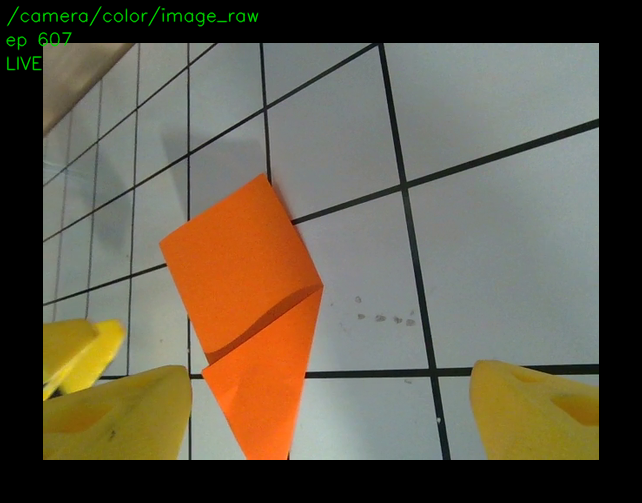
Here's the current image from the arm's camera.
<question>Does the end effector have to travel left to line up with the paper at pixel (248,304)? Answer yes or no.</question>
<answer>Yes.</answer>
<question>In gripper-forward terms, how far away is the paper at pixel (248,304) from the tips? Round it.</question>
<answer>About 13 cm.</answer>
